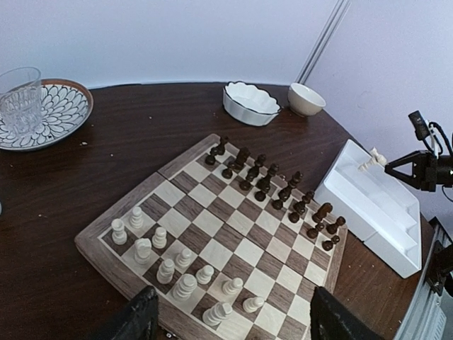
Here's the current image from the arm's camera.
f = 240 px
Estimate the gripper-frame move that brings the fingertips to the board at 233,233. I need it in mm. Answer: Left by 2 mm, down by 95 mm, forward by 172 mm
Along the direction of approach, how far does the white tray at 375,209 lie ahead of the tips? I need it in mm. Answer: 295 mm
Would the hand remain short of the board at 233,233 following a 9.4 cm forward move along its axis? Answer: Yes
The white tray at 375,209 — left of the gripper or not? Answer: No
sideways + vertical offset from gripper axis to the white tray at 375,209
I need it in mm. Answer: Right by 282 mm, down by 145 mm
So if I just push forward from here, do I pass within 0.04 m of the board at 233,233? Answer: No
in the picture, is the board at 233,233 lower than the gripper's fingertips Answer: No
